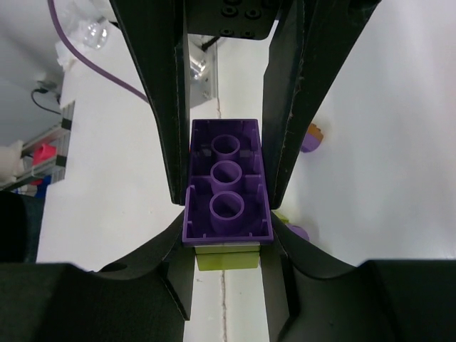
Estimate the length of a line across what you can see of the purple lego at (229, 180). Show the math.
Actual span ≈ 3.1 cm
Endpoints: (189, 182), (265, 180)
Span in pixels = √((265 − 189)² + (182 − 180)²) = 76 px
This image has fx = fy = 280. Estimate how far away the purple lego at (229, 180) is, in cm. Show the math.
Depth = focal length × actual span / span in pixels = 280 × 3.1 / 76 = 11.4 cm
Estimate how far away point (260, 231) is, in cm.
10.9
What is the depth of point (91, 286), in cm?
4.2
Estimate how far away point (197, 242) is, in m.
0.101
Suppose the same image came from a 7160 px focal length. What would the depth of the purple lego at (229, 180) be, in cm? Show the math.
Depth = focal length × actual span / span in pixels = 7160 × 3.1 / 76 = 292.1 cm
